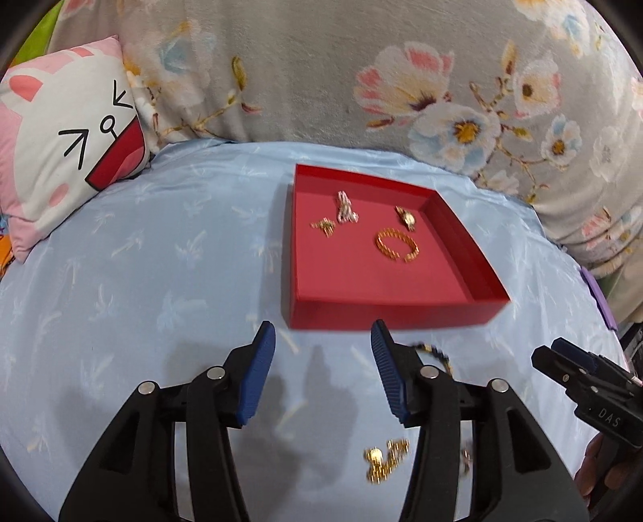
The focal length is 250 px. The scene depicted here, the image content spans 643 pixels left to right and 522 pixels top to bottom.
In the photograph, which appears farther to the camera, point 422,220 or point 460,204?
point 460,204

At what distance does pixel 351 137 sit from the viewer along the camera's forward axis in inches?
18.34

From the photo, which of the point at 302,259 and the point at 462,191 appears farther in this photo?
the point at 462,191

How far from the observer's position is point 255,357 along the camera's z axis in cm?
8.8

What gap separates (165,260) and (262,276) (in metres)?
0.112

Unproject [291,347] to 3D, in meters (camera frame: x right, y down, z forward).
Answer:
(-0.025, 0.072, 0.195)

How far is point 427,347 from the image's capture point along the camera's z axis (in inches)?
8.40

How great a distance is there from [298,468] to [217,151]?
0.474m

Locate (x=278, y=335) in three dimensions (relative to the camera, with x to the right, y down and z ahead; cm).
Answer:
(-3.6, 6.3, 20.1)

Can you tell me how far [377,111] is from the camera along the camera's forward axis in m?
0.413

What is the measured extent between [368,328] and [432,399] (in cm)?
15.5

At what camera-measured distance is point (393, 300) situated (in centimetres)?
25.7

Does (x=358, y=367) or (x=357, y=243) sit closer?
(x=358, y=367)

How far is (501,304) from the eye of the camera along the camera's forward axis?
0.217m

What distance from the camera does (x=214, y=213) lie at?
302 millimetres

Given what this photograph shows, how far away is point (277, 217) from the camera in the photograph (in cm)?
32.1

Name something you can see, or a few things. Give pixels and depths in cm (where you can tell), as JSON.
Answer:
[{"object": "grey floral blanket", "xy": [362, 80], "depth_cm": 35.9}, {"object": "gold chain bracelet", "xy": [397, 245]}, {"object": "red tray", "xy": [386, 313]}, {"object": "small gold watch", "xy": [406, 218], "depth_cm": 36.1}, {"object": "dark bead bracelet", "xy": [436, 353]}, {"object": "cat-face pillow", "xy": [68, 149]}]

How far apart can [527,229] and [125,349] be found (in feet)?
2.618
